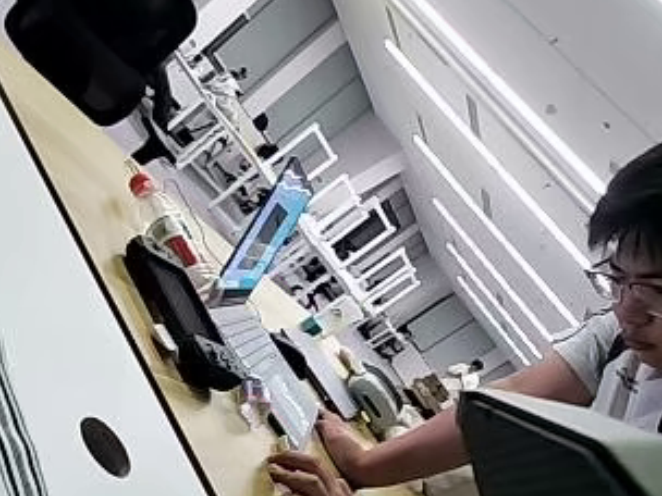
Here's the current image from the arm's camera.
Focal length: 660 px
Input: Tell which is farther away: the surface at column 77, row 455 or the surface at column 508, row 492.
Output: I'd go with the surface at column 77, row 455.
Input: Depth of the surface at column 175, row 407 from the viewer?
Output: The camera is 0.572 m from the surface at column 175, row 407.
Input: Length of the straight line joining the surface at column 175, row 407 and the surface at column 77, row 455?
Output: Around 0.197 m.
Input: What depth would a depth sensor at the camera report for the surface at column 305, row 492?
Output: The camera is 0.667 m from the surface at column 305, row 492.
